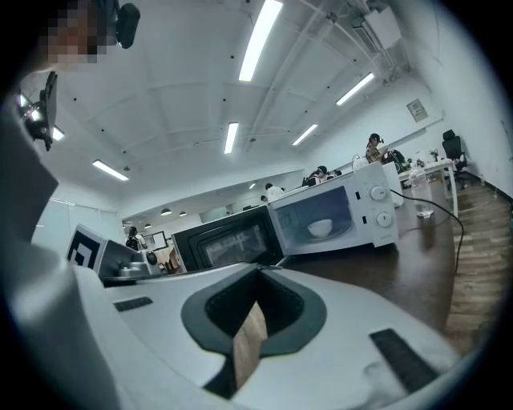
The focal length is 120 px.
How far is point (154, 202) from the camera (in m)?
3.29
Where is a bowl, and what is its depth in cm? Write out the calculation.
Pixel: (321, 227)
Endpoints: (309, 232), (332, 225)
Size in the image = √((332 - 309)² + (232 - 225)²) = 24 px
Real size ≈ 8.9 cm
Depth = focal length × real size / size in the image = 120 × 8.9 / 24 = 44.5 cm
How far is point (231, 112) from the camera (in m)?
2.72
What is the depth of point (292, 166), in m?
4.88
